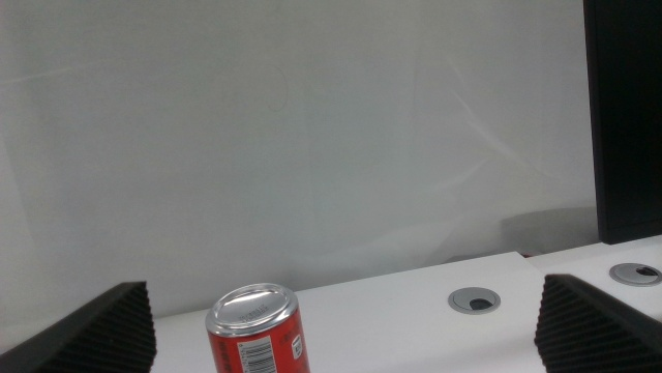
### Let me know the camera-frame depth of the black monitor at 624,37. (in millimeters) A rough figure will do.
around 406 mm

